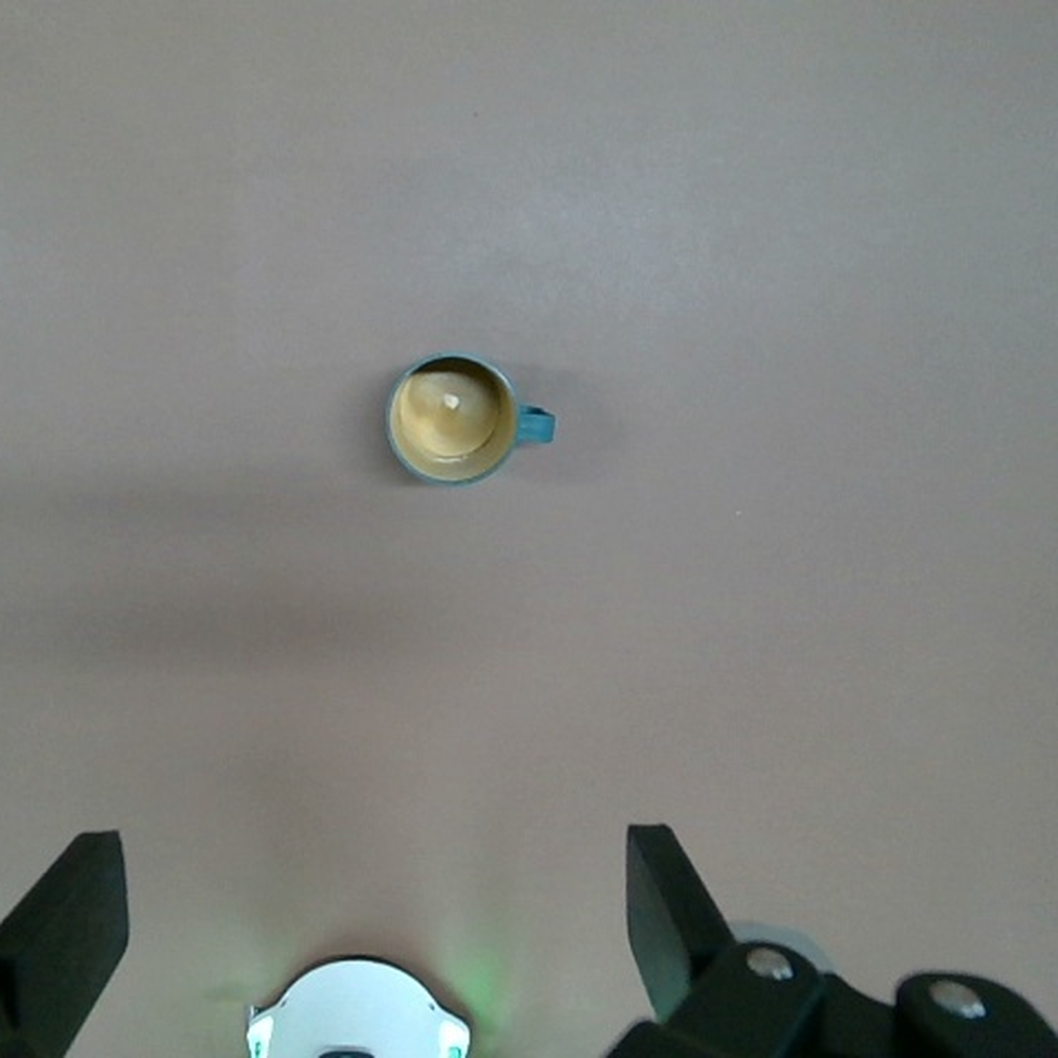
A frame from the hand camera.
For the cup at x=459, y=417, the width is 4 inches.
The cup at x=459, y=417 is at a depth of 24 inches.
